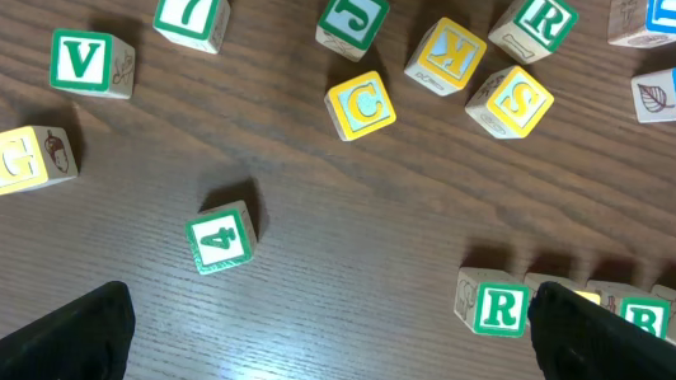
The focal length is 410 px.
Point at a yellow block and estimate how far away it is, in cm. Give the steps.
Position in the image: (10, 155)
Edge pixels: (3, 133), (20, 189)
Span in pixels = sqrt((20 - 3)^2 + (189 - 133)^2) = 59 px
Actual span: about 3.0 cm
Depth = focal length * actual span / span in pixels = 410 * 3.0 / 59 = 20.8 cm
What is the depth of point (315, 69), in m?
0.251
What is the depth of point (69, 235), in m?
0.244
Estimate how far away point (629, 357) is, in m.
0.066
